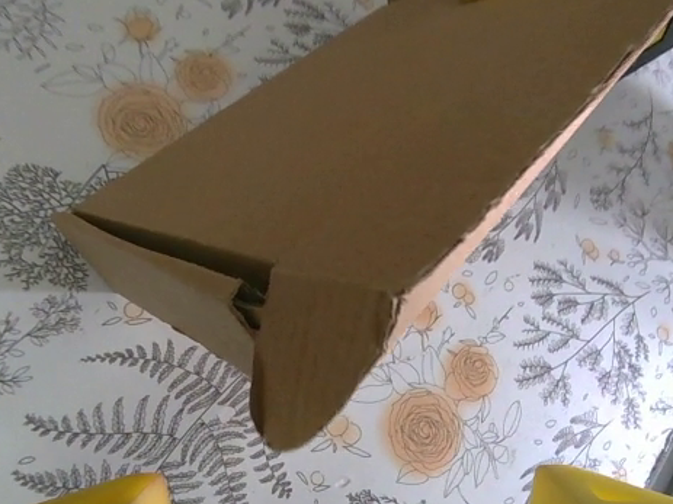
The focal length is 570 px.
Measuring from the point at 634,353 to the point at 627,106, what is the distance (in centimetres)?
18.3

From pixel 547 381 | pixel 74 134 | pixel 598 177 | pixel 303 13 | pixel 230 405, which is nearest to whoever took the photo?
pixel 230 405

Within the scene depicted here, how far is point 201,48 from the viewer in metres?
0.296

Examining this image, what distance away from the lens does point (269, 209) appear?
0.453 ft

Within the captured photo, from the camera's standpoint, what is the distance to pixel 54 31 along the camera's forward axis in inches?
10.65

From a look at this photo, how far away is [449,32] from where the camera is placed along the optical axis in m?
0.195

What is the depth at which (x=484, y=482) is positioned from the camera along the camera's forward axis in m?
0.260

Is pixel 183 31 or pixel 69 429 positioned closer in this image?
pixel 69 429

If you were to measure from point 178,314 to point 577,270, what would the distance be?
0.826 ft

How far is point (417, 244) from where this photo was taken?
9.2cm

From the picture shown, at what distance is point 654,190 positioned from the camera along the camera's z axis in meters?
0.379

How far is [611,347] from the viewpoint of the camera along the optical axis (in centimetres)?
31.7

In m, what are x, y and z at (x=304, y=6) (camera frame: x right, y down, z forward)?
(-0.018, -0.139, 0.331)

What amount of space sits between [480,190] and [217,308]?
6.2 cm

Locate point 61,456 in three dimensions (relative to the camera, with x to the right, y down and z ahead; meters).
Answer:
(-0.103, 0.076, 0.206)

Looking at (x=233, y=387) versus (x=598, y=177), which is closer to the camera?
(x=233, y=387)

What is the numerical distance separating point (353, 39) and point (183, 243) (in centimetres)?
14.5

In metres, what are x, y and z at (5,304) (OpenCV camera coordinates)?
(-0.129, 0.021, 0.219)

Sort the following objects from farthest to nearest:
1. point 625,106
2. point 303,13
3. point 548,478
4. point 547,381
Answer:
point 625,106 > point 303,13 > point 547,381 > point 548,478

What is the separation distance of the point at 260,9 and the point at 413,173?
24.0 cm

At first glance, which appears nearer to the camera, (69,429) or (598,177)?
(69,429)

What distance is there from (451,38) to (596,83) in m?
0.088

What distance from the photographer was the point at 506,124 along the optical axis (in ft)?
0.375
